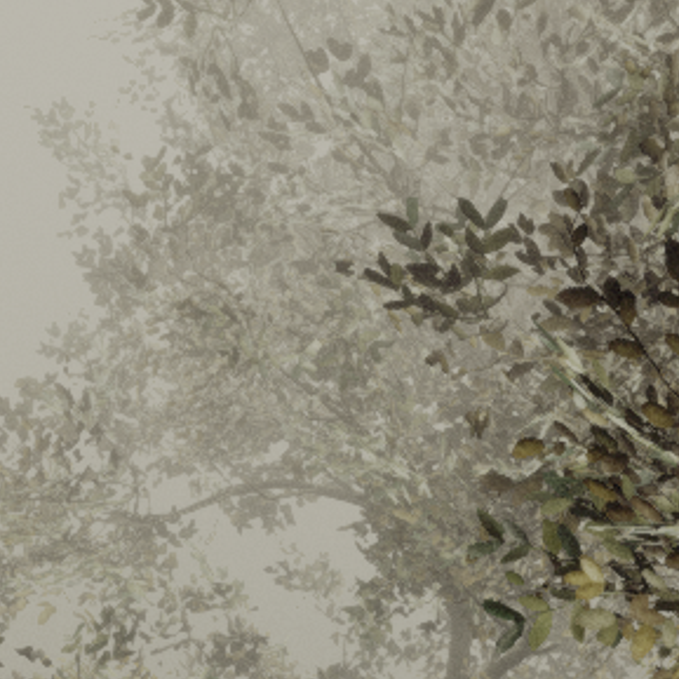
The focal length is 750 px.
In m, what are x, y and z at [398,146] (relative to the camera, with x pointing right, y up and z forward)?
(0.54, 1.55, 6.74)

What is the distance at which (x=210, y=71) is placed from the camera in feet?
24.2

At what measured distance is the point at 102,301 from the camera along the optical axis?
1231 cm

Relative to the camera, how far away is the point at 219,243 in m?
9.03

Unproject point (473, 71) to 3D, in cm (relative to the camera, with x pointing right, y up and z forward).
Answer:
(155, 287, 894)

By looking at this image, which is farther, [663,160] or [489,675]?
[489,675]

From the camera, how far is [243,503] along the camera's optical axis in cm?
1308

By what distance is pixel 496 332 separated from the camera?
182 inches

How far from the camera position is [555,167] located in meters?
3.59

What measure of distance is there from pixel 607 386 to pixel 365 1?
11.8 m

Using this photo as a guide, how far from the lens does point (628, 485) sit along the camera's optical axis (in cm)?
306

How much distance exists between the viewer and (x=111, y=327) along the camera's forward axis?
43.5 feet

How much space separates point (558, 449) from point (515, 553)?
2.63ft

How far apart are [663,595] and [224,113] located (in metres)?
6.00

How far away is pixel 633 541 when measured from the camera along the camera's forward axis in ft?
9.42

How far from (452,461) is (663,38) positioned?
4.51 meters

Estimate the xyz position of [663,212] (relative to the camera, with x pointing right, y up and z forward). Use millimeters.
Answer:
(1363, 506, 3155)

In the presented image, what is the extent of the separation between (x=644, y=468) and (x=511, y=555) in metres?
0.75
